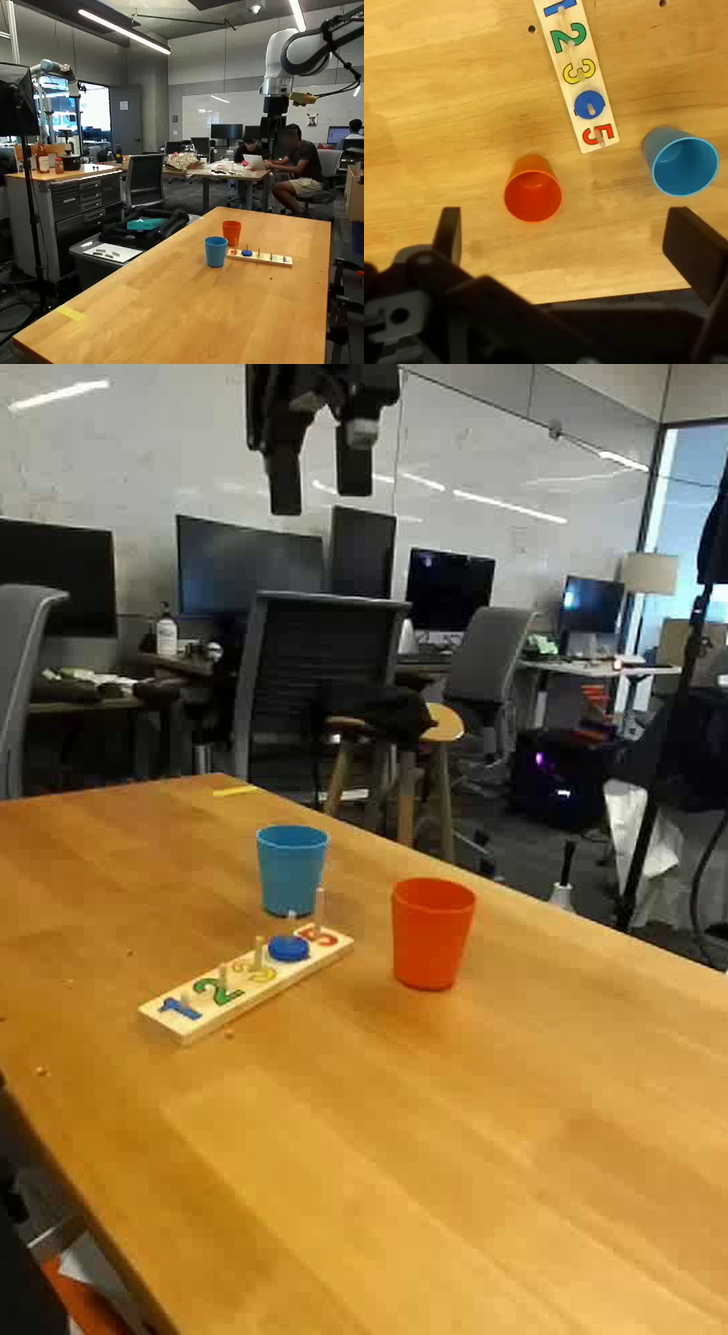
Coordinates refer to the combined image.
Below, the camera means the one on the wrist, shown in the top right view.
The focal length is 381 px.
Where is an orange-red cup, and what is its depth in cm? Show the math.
Position in the image: (533, 195)
Edges: (517, 160), (543, 221)
Size in pixels = √((543 - 517)² + (221 - 160)²) = 66 px
Real size ≈ 9.2 cm
Distance = focal length × real size / size in pixels = 381 × 9.2 / 66 = 53.1 cm
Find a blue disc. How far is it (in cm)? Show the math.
Position in the image: (590, 104)
Edges: (582, 118), (596, 91)
Size in pixels = √((596 - 582)² + (118 - 91)²) = 30 px
Real size ≈ 3.9 cm
Distance = focal length × real size / size in pixels = 381 × 3.9 / 30 = 49.5 cm
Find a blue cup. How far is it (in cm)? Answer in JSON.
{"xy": [684, 166], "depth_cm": 51.0}
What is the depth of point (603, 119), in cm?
51.6
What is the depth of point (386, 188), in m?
0.593
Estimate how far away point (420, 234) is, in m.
0.622
